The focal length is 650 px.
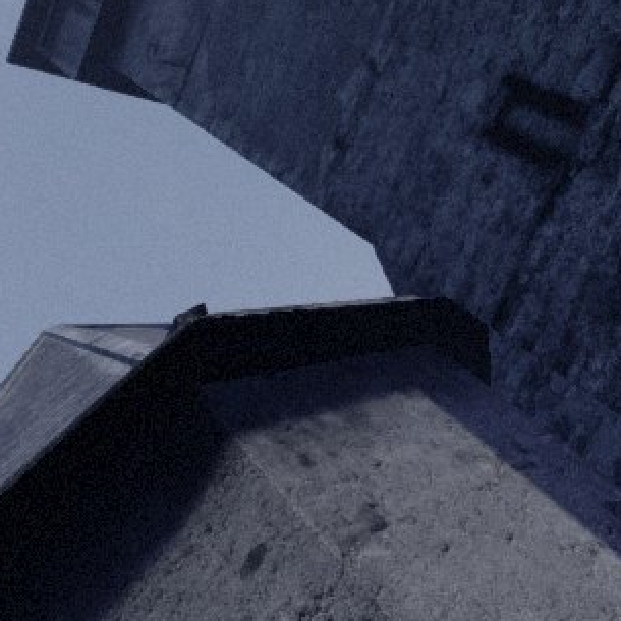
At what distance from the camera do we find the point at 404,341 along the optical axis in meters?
6.36

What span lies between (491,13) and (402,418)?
11.7 feet

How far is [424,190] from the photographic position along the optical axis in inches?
234

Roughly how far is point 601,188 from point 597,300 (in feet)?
2.87

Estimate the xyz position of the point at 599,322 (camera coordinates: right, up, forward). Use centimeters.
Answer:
(224, -9, 489)

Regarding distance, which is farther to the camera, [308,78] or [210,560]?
[308,78]

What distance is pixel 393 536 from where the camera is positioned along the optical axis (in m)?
4.17

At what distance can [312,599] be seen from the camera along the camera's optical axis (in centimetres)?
382

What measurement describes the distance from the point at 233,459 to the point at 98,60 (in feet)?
24.3

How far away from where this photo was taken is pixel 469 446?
5334 mm

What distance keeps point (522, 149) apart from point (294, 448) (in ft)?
9.76

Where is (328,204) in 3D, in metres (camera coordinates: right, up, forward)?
(0.21, 1.14, 6.78)

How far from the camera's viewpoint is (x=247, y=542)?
409cm

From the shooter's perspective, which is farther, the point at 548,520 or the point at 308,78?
the point at 308,78

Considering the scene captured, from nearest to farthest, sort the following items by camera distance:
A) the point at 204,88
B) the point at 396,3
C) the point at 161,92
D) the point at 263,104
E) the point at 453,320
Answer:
the point at 396,3
the point at 453,320
the point at 263,104
the point at 204,88
the point at 161,92

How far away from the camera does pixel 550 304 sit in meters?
5.16

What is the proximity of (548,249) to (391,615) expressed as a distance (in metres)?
2.91

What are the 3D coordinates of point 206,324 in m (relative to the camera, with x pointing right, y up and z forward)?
(-0.61, -0.05, 4.25)

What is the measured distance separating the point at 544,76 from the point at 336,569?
155 inches

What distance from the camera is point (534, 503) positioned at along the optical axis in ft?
16.3

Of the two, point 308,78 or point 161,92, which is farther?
point 161,92

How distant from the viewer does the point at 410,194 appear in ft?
19.9

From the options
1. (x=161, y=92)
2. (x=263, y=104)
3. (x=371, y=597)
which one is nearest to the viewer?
(x=371, y=597)
